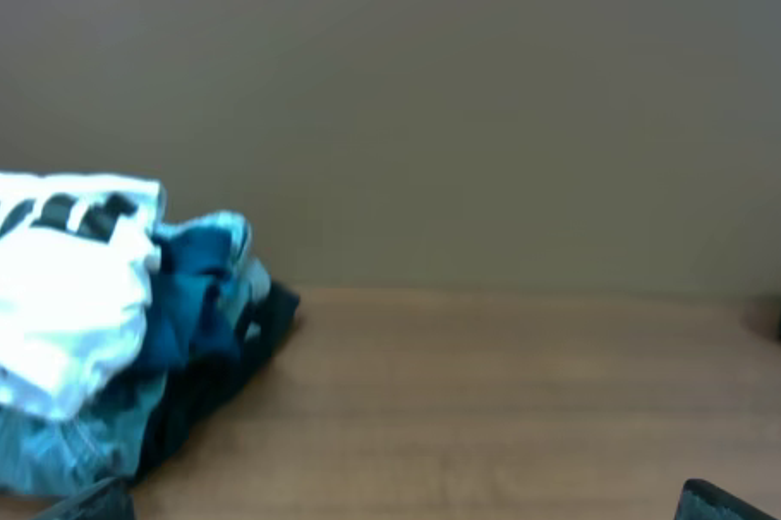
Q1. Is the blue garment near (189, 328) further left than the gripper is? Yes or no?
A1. yes

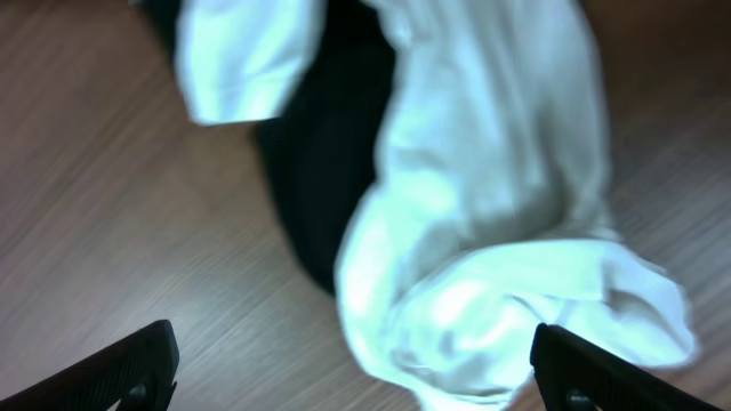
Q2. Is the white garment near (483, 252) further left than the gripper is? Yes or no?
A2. no

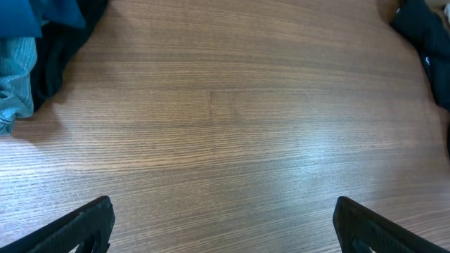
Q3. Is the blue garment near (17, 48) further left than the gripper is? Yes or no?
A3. yes

